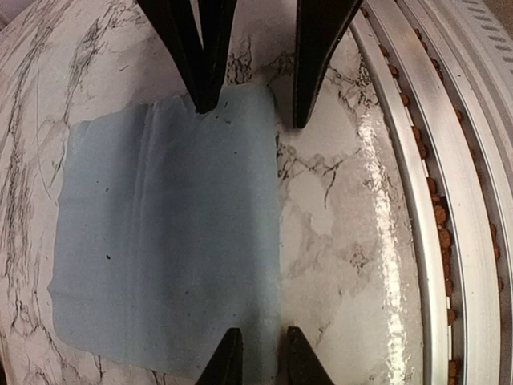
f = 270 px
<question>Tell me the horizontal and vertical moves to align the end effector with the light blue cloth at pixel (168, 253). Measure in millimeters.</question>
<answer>left by 42, then up by 17</answer>
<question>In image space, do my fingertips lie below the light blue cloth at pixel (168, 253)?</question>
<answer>yes</answer>
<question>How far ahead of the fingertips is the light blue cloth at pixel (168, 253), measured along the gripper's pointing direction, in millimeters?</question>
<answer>31</answer>
